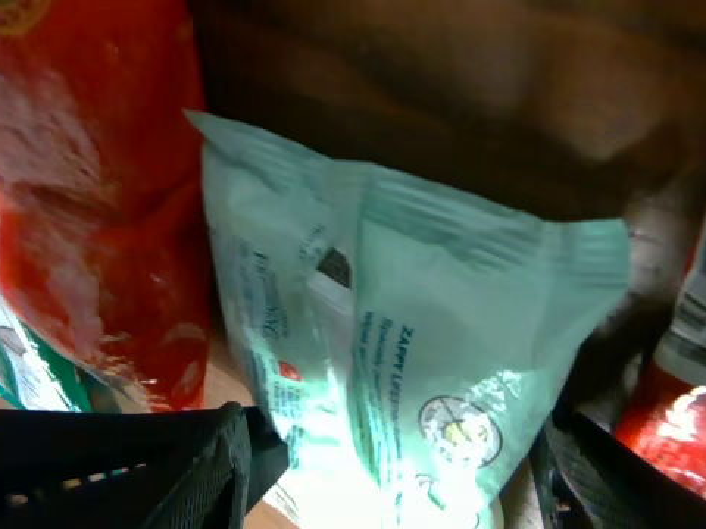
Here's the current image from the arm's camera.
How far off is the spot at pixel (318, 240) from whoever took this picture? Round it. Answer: Estimated at 0.08m.
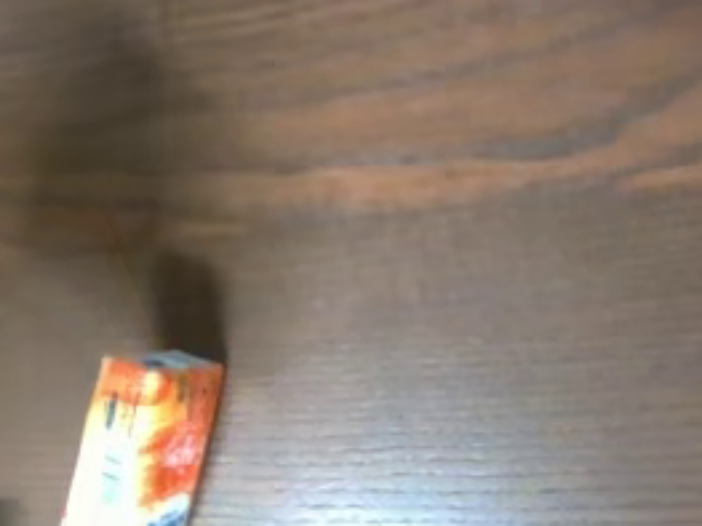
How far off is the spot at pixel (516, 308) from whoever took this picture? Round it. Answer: Estimated at 0.31m.
